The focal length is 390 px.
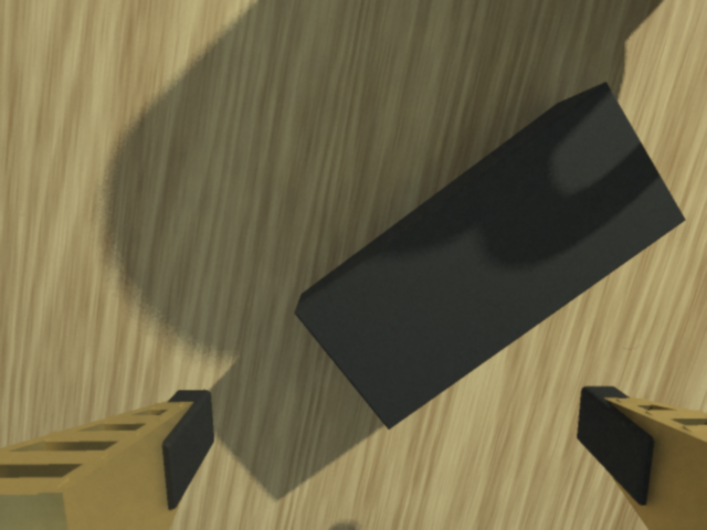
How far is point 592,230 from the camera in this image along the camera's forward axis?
0.348 feet

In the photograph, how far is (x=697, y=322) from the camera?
138 millimetres

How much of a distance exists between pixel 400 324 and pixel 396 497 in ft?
0.26

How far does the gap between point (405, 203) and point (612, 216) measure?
0.188ft

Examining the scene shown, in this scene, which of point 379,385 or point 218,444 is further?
point 218,444

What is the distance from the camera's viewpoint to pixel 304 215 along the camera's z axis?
0.412 feet

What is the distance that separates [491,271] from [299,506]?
4.30 inches

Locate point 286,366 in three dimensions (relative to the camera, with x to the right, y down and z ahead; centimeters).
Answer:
(-2.3, 3.4, 13.3)

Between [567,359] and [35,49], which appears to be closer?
[35,49]

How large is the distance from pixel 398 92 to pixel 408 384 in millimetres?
88

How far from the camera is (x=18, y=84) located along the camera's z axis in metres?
0.12

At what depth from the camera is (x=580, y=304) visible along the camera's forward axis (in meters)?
0.14

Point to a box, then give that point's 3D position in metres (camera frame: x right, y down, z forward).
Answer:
[491,255], at (0.037, -0.003, 0.106)

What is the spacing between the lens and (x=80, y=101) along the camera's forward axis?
4.61 inches

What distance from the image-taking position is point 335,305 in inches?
4.17

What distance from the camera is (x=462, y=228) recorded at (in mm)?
104

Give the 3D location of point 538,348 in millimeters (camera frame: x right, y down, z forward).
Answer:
(65, 29, 137)
